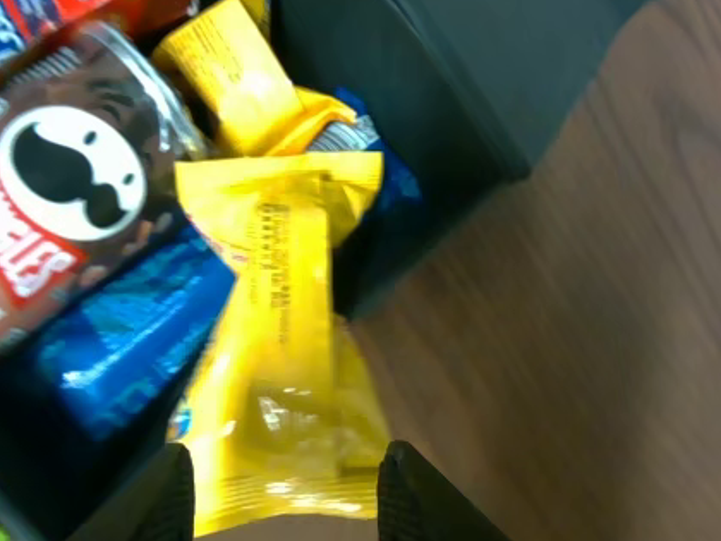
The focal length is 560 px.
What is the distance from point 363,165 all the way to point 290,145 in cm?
4.6

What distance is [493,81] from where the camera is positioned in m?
0.19

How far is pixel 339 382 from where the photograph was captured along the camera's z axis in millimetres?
137

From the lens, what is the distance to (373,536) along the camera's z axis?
0.26 meters

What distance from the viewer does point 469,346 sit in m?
0.28

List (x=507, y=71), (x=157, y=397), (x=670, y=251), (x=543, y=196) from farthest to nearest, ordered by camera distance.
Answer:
(x=670, y=251)
(x=543, y=196)
(x=507, y=71)
(x=157, y=397)

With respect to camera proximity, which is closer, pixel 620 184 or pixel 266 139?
pixel 266 139

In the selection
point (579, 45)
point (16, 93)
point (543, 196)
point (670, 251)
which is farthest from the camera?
point (670, 251)

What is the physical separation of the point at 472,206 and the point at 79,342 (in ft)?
0.46

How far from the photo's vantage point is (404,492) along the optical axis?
0.259 ft

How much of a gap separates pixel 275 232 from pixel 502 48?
0.12m

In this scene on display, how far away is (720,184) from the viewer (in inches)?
13.57

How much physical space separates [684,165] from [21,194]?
33.2cm

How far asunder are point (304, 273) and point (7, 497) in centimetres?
10.4

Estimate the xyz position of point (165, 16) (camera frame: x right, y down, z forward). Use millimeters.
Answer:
(-73, -95, 201)

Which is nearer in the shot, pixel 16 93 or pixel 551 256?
pixel 16 93

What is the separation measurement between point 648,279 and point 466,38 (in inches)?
7.65

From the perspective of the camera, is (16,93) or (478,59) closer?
(16,93)

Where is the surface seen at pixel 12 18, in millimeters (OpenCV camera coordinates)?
(-109, -80, 162)

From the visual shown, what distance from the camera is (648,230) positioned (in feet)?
1.06

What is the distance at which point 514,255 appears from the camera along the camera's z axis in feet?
0.94

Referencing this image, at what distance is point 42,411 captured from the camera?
0.17 metres

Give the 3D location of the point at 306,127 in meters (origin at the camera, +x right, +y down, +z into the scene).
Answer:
(-0.020, -0.052, 0.204)
